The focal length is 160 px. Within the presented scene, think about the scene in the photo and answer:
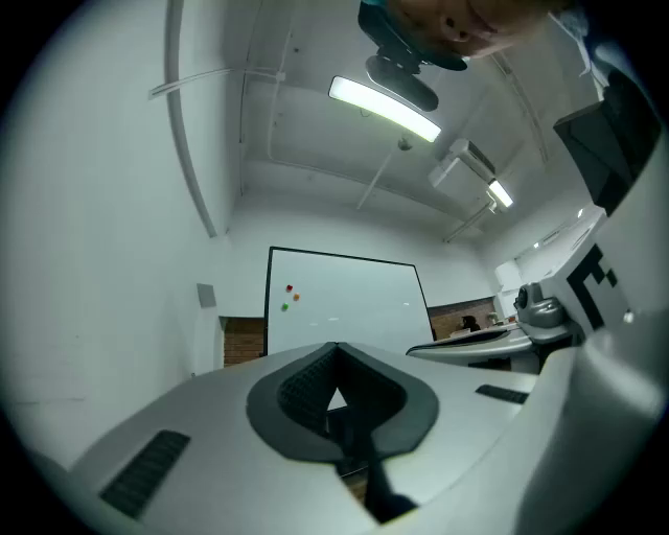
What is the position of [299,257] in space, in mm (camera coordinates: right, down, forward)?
(-211, -59, 916)

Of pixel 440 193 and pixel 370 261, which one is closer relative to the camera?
pixel 370 261

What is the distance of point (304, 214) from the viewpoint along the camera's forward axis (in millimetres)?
1998

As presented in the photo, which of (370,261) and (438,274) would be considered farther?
(438,274)

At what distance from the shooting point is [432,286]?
7.311ft

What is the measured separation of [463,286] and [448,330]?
1.050 meters

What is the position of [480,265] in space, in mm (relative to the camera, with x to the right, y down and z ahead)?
(3857, -41, 3327)

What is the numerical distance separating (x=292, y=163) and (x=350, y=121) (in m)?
0.853

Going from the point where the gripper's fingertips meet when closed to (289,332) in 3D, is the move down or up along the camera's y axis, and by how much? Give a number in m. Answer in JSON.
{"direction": "down", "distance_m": 0.262}

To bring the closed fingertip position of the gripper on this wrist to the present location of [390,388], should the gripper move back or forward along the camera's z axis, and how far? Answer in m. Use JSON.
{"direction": "back", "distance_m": 0.055}

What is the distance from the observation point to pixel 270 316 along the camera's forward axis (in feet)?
2.335

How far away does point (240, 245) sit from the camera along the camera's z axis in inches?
59.92

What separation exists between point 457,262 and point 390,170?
236.5cm

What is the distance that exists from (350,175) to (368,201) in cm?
51.9

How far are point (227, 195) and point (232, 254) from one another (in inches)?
24.68

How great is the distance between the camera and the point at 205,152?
78.3 centimetres

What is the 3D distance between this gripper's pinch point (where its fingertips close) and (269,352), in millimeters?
695

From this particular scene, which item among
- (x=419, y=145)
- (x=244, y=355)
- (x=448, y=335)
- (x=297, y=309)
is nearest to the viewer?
(x=297, y=309)

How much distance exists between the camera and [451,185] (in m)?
1.747

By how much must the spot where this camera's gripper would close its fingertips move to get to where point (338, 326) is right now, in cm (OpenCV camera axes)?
(0.8, 26.6, 71.1)

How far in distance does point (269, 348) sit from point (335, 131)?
85.66 inches

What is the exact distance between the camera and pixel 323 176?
1901 millimetres

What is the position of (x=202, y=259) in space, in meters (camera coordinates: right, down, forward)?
(-1.139, -0.067, 1.120)

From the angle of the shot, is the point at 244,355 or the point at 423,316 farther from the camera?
the point at 244,355

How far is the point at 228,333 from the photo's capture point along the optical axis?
4.084ft

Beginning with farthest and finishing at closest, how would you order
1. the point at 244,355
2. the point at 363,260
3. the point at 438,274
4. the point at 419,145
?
the point at 438,274 > the point at 419,145 > the point at 244,355 > the point at 363,260

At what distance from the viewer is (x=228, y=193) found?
1.392 metres
